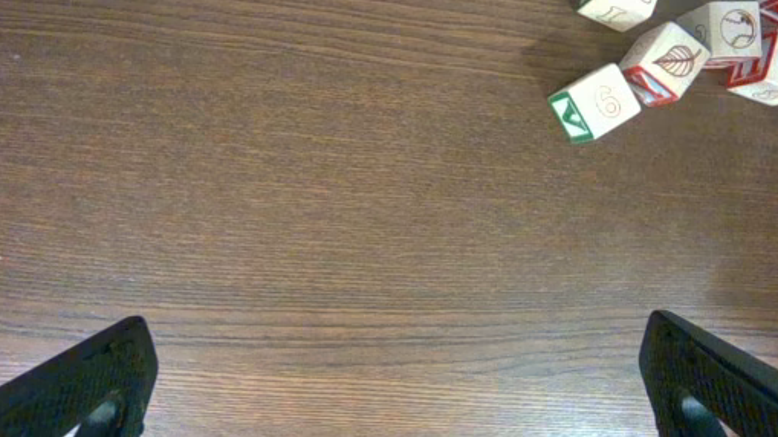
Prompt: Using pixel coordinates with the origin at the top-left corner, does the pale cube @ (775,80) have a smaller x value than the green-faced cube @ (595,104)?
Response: no

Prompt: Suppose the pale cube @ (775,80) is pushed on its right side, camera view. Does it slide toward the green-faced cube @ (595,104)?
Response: yes

